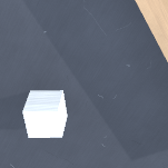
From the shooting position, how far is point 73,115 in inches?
13.05

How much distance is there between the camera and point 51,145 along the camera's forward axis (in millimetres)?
351

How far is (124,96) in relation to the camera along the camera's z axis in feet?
1.04

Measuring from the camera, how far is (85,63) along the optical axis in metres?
0.30

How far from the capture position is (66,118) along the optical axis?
328 mm
